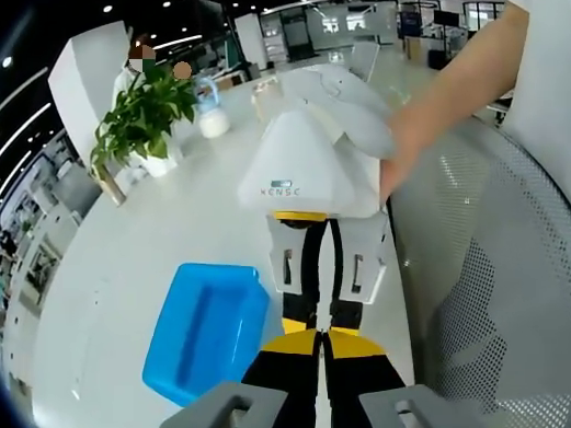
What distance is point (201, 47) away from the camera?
3891 mm

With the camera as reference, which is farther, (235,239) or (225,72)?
(225,72)

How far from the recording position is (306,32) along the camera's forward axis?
172.06 inches

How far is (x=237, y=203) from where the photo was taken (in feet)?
1.400

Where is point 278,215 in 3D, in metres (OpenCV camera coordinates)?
(-0.003, 0.001, 0.108)

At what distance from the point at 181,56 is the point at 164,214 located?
5.404 m

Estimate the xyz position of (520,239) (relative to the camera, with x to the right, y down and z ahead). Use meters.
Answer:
(0.201, 0.022, 0.123)

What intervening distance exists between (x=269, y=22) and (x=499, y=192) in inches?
249.54

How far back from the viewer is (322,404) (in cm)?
16.5

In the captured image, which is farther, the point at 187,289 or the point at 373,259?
the point at 187,289

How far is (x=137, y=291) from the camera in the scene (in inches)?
13.73

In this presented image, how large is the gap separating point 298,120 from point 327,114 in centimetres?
1.3

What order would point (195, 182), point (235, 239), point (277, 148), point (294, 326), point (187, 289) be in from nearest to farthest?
point (277, 148) → point (294, 326) → point (187, 289) → point (235, 239) → point (195, 182)

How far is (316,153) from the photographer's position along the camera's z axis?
94mm

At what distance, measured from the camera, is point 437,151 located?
0.245m

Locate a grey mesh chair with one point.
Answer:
(510, 293)

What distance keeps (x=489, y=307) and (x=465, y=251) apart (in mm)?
72

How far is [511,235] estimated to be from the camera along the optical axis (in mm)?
134
